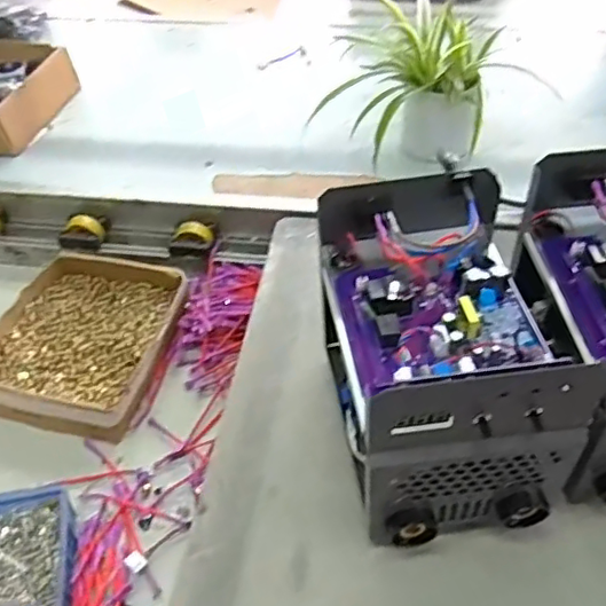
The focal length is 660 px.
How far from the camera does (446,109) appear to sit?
31.72 inches

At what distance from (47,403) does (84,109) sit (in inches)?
20.79

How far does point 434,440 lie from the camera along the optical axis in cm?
43.5

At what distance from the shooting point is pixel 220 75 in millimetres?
1084

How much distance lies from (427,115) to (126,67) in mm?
541

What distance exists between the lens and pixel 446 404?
42.5 cm

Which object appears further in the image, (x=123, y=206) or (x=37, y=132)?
(x=37, y=132)

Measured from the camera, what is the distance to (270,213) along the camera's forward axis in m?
0.838

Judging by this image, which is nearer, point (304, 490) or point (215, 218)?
point (304, 490)

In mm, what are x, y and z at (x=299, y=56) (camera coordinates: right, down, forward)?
(-6, -400, 1094)

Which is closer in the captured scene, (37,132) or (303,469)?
(303,469)

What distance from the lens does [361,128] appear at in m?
0.840

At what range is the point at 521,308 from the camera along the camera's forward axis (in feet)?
1.656

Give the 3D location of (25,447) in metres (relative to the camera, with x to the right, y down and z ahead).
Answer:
(-0.294, 0.153, 0.698)

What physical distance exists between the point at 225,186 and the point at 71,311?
247 mm

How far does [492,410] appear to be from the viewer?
423mm

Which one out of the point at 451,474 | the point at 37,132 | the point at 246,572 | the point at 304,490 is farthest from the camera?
the point at 37,132

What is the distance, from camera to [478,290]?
498 mm

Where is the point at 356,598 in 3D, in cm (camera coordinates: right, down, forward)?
(4.1, 22.6, 49.8)

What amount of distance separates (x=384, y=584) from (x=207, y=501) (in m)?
0.163

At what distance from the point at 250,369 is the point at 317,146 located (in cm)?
35.2

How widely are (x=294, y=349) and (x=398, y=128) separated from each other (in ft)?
1.269

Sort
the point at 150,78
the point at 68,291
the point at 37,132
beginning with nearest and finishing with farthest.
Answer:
the point at 68,291 → the point at 37,132 → the point at 150,78
